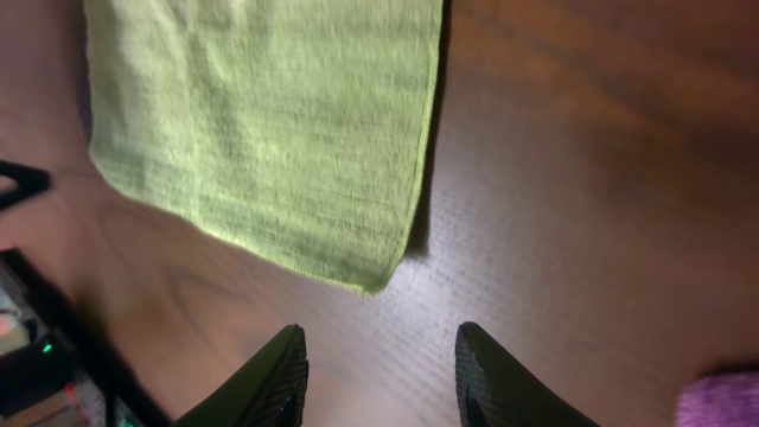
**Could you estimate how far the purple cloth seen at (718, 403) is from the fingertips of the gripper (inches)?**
4.6

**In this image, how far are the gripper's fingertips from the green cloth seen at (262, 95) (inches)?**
6.6

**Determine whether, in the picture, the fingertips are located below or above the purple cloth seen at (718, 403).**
above

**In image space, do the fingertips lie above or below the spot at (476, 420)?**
above

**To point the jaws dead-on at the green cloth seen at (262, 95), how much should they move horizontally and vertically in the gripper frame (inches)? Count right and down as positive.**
(-2.5, -1.6)

